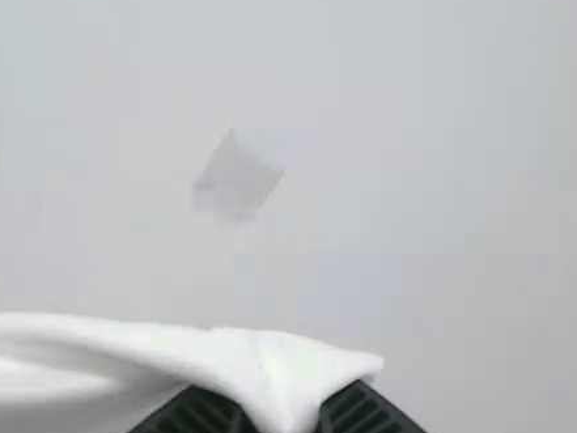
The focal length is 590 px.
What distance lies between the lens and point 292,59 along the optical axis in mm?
506

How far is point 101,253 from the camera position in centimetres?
50.8

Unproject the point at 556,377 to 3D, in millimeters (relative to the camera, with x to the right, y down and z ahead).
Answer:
(238, 143, 503)

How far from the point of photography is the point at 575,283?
503 mm

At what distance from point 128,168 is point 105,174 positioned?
2.0 centimetres

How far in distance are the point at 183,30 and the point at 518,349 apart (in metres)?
0.39

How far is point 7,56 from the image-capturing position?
502mm

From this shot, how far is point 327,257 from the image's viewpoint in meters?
0.50

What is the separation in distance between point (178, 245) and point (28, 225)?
0.12 meters

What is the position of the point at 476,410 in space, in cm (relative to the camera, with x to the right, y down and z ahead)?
(16.7, 17.2, 50.5)

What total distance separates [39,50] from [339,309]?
0.32 metres

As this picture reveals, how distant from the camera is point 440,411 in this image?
1.659 feet

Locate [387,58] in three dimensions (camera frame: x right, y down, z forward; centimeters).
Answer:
(8.5, -13.5, 50.8)

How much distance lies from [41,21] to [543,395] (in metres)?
0.53

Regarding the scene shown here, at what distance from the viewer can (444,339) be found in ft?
1.66

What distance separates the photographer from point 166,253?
0.51 meters

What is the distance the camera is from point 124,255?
1.664ft

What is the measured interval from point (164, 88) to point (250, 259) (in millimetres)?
157
